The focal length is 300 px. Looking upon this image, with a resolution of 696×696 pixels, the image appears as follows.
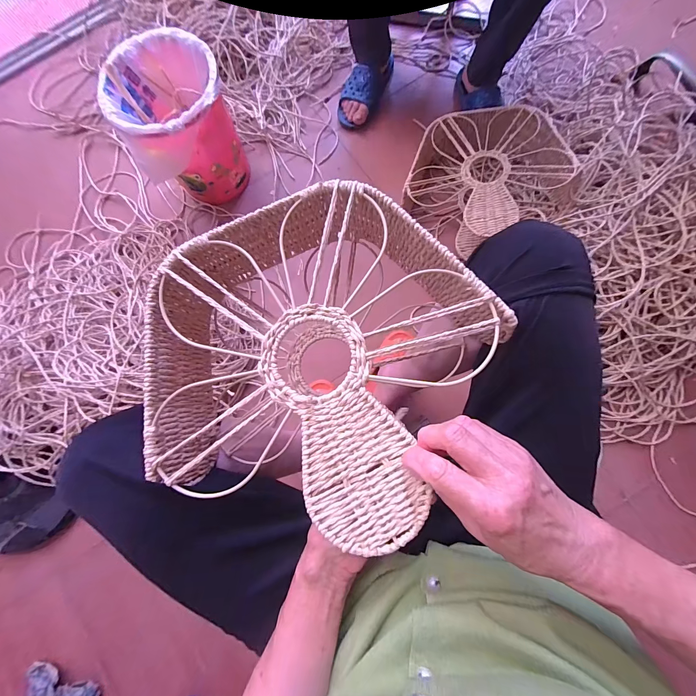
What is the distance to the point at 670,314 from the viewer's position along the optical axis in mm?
621

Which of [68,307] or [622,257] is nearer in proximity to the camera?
[622,257]

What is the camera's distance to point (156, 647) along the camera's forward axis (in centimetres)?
71.7

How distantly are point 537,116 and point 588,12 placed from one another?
0.506 metres

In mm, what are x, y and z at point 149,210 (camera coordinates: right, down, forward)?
(-548, -380, 831)

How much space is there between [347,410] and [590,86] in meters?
1.007

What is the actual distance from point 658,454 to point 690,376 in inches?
7.31

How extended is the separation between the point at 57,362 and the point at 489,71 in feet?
3.917

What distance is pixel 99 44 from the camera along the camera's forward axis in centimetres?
88.7

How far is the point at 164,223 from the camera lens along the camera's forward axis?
0.818 metres

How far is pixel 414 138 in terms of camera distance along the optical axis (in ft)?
2.799

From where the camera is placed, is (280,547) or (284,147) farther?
(284,147)

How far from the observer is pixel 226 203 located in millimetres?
851

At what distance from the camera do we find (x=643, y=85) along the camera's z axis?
0.801m

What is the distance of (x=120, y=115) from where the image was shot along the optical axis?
601 millimetres

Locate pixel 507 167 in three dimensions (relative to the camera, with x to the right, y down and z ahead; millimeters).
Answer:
(354, -400, 666)

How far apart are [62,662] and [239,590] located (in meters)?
0.765

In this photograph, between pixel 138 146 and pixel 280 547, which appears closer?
pixel 280 547

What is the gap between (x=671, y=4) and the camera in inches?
33.25

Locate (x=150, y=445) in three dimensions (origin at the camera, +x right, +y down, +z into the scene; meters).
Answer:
(-0.185, 0.092, 0.282)

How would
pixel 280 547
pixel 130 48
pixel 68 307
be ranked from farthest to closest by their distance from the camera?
pixel 68 307 → pixel 130 48 → pixel 280 547

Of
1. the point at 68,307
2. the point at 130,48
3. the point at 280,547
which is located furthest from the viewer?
the point at 68,307

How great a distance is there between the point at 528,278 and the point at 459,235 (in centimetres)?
51.8
